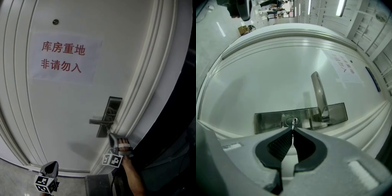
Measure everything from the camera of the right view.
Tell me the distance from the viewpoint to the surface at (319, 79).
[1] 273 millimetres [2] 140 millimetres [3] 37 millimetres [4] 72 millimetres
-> 2
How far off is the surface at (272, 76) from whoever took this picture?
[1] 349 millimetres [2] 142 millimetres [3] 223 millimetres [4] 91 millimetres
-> 3
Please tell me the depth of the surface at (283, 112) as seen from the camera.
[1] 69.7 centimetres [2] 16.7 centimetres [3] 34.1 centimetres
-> 2
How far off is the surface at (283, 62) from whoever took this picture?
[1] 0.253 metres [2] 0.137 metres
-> 1
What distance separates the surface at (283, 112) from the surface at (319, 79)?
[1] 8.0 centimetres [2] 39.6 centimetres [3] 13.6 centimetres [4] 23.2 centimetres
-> 3
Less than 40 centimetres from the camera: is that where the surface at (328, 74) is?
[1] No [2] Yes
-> 2
